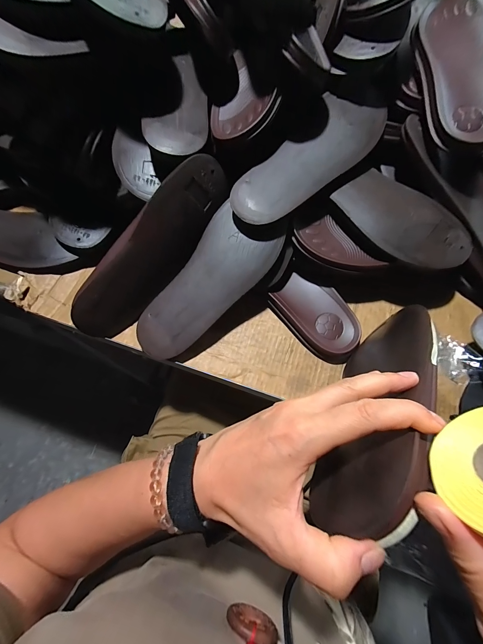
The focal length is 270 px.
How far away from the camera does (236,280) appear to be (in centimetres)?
35.3

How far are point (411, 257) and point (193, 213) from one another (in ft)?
0.94

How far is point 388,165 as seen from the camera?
0.41m

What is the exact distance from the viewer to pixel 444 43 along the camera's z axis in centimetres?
35.0

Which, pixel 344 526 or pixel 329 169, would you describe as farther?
pixel 329 169

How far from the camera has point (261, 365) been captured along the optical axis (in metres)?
0.36

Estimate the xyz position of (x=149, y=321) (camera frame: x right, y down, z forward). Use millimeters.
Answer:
(-123, 0, 355)

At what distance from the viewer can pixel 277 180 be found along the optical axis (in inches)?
13.62

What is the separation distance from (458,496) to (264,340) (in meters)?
0.26

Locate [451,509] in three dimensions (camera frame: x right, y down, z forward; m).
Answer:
(0.096, 0.086, 0.122)

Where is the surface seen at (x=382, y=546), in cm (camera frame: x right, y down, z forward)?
(7.1, 11.3, 13.4)

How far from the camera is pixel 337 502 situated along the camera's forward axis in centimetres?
15.7

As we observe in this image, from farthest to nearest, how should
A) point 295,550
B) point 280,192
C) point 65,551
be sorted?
point 280,192 → point 65,551 → point 295,550

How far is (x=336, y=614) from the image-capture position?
0.920 feet

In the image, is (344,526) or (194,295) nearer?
(344,526)

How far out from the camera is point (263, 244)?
0.35 m

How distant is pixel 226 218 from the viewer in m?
0.36

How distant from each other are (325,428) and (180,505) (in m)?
0.11

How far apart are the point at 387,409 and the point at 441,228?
31.1cm

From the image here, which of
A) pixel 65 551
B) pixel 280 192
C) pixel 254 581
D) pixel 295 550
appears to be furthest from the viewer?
pixel 280 192

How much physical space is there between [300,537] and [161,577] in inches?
5.68

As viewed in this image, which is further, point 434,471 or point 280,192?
point 280,192

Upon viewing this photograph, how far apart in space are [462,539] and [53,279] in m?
0.52
